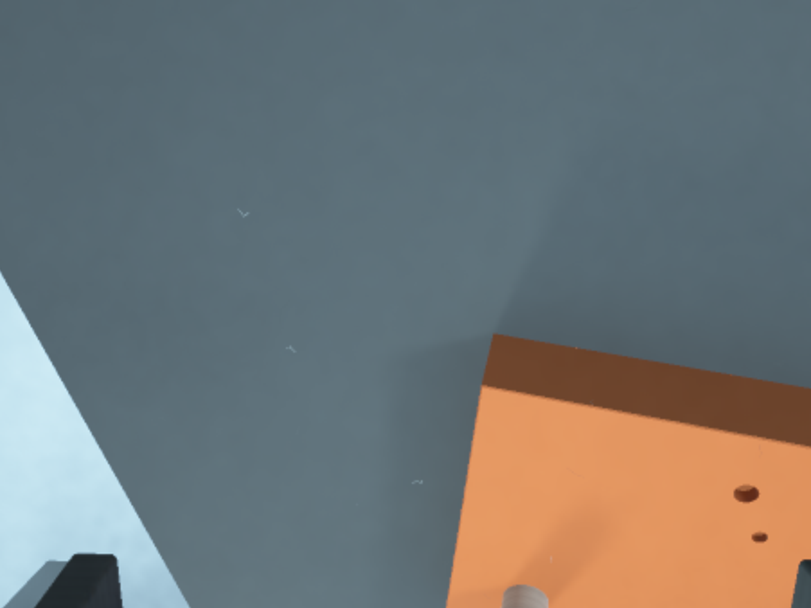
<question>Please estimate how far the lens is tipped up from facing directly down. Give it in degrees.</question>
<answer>31</answer>
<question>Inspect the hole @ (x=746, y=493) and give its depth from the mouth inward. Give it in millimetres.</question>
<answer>5</answer>
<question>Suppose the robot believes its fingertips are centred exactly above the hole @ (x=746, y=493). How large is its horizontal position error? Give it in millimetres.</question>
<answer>103</answer>
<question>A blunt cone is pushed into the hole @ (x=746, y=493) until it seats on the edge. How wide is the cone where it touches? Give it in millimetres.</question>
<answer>7</answer>
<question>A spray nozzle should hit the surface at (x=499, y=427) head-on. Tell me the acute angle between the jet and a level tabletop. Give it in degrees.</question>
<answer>90</answer>
